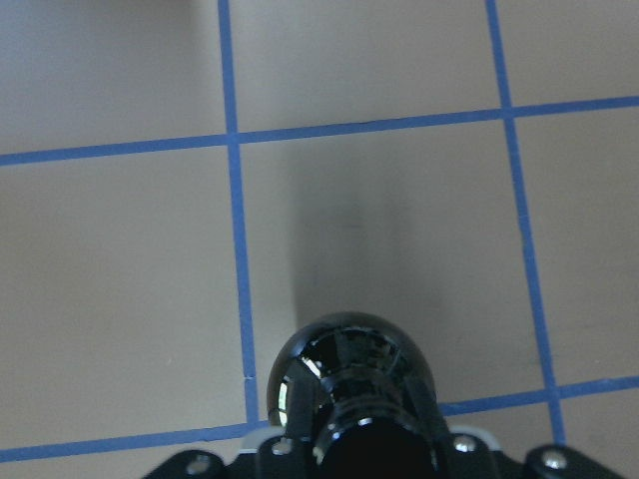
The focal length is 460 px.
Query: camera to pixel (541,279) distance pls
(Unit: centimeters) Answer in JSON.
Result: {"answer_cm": 39}
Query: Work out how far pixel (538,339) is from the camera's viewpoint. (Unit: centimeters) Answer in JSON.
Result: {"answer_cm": 38}
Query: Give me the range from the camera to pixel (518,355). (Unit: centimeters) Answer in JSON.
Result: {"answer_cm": 38}
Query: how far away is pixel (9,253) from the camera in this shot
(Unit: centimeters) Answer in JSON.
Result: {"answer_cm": 38}
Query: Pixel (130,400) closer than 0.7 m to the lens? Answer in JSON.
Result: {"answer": true}
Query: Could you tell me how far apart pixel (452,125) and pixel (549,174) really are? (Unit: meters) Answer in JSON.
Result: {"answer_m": 0.09}
